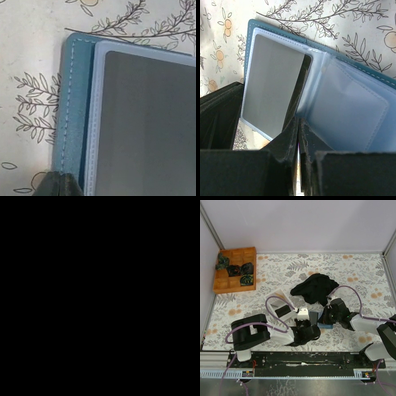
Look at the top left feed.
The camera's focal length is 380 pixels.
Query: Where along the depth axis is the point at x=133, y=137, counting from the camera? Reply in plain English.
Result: Its depth is about 15.7 cm.
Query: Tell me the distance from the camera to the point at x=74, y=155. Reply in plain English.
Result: I'd estimate 15.2 cm.
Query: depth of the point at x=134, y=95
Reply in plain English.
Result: It's roughly 16.3 cm from the lens.
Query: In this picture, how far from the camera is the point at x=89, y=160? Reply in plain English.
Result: 15.0 cm, roughly.
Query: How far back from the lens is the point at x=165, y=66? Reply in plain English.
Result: I'd estimate 17.1 cm.
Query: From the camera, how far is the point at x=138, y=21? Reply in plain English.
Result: The point at x=138, y=21 sits about 18.4 cm away.
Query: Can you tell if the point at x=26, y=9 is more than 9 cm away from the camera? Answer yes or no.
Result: yes
